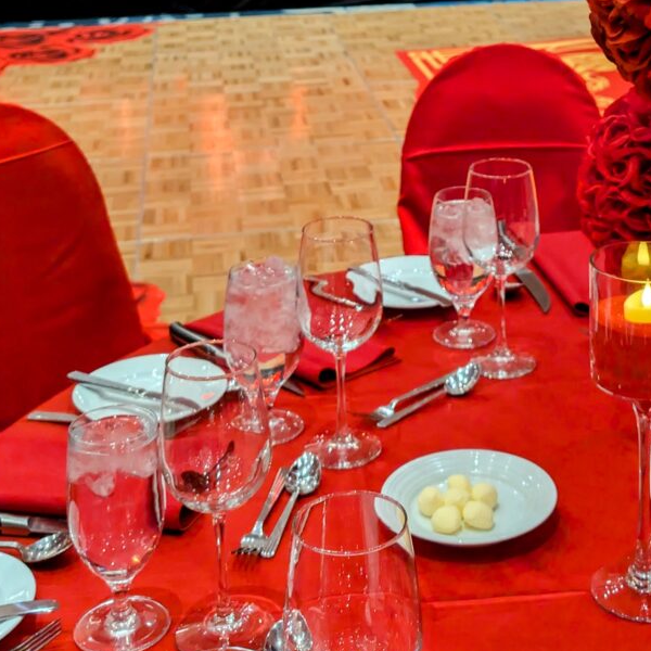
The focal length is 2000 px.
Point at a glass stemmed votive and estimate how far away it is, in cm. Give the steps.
Position in the image: (647, 379)
Edges: (647, 622), (650, 242)
Size in the image = √((650 − 647)² + (622 − 242)²) = 380 px
True size ≈ 29.1 cm
Depth = focal length × true size ÷ size in the image = 2000 × 29.1 ÷ 380 = 153.2 cm
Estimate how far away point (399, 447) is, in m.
1.794
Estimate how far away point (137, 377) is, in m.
1.930
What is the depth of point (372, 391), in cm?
191.8
